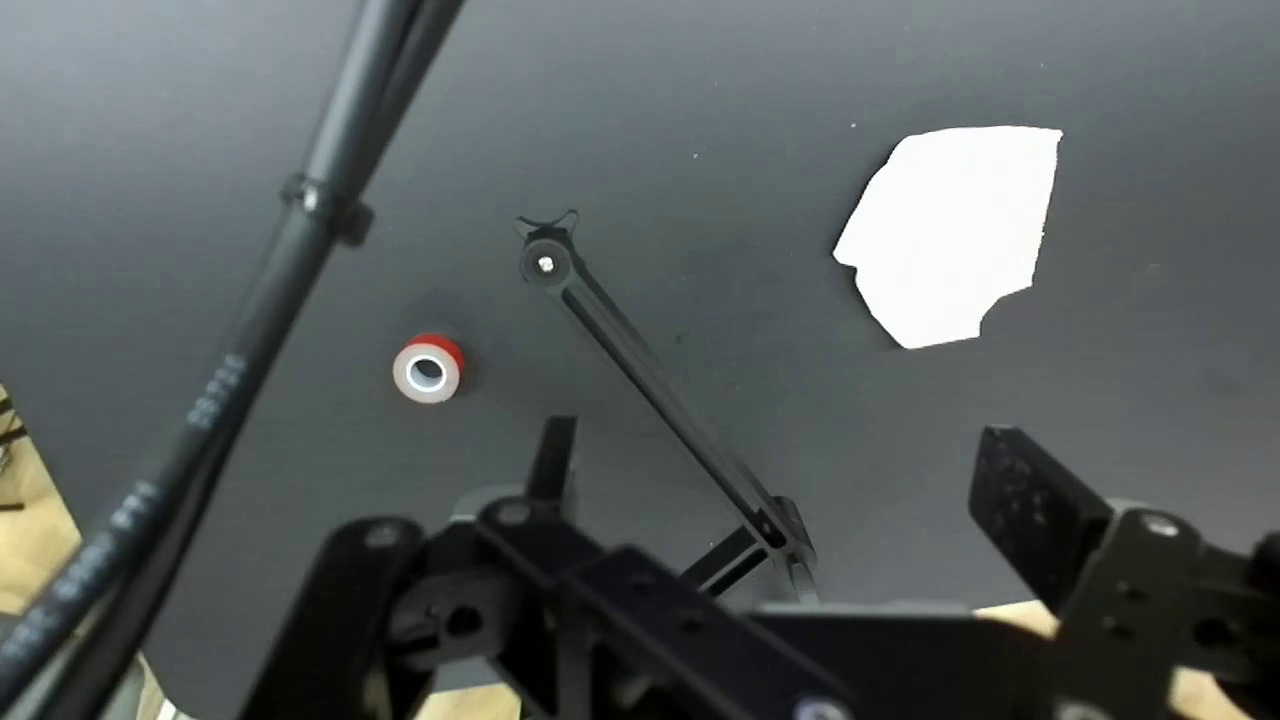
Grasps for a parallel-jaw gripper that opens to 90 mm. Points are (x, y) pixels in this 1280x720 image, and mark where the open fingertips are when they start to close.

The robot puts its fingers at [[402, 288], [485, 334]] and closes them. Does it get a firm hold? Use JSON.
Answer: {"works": false, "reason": "misses"}

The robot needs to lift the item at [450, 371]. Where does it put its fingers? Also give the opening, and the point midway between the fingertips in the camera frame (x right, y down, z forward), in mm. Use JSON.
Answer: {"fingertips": [[390, 344], [472, 386]], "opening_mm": 73, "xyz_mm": [-175, 2, 604]}

